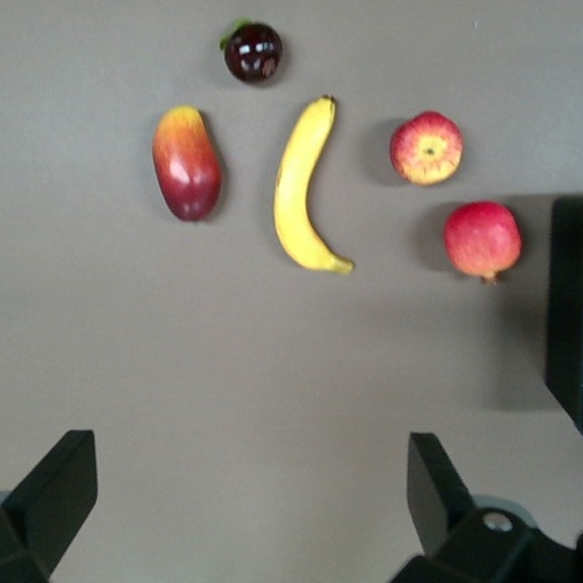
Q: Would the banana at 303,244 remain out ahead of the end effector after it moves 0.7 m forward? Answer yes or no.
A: no
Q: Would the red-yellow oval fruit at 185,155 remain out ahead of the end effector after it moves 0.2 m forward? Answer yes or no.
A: yes
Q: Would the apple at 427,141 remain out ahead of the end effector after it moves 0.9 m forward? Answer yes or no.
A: no
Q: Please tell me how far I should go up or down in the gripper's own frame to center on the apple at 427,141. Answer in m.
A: up 0.147
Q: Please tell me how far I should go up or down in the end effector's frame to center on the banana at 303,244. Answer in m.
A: up 0.044
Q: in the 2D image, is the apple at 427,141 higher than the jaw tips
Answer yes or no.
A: yes
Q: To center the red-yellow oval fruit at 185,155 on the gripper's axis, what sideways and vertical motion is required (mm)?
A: left 93 / up 136
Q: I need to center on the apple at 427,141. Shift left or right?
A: right
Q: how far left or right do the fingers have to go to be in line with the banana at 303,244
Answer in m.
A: right 0.029
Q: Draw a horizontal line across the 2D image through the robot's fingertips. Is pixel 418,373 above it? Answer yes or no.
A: yes
